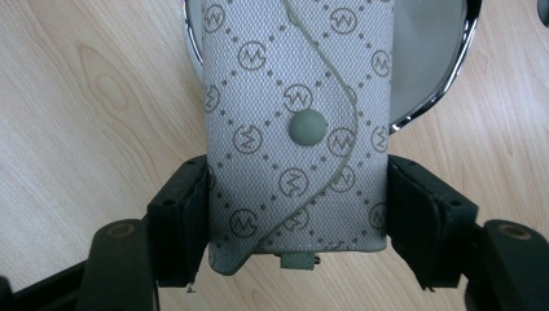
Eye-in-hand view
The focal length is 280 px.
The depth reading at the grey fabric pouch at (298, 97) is 8.1 cm.
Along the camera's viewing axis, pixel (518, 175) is 29.2 cm out.
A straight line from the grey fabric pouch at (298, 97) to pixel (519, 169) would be 32.7 cm long.
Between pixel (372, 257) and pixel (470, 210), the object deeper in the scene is pixel (372, 257).
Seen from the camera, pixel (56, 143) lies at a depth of 18.0 cm.
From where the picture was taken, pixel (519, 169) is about 29.1 cm away.
